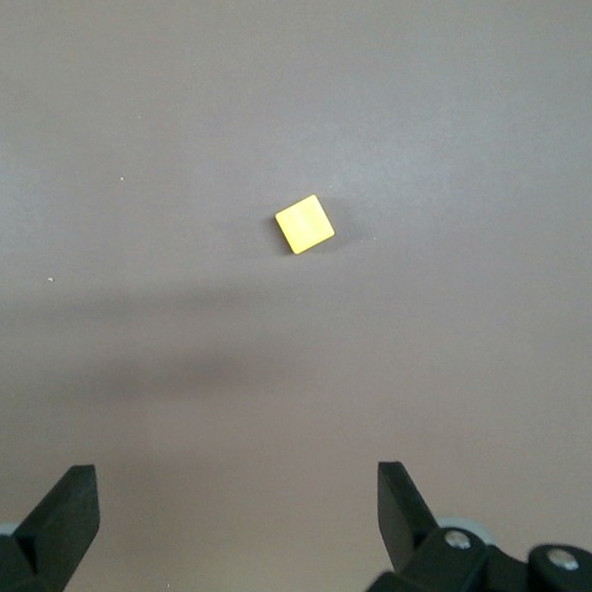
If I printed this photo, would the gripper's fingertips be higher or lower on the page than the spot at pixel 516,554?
higher

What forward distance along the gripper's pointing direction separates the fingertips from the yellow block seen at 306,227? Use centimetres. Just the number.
38.5

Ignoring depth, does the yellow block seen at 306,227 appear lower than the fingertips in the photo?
no

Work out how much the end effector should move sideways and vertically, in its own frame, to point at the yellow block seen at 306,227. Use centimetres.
right 5.6 and up 9.5

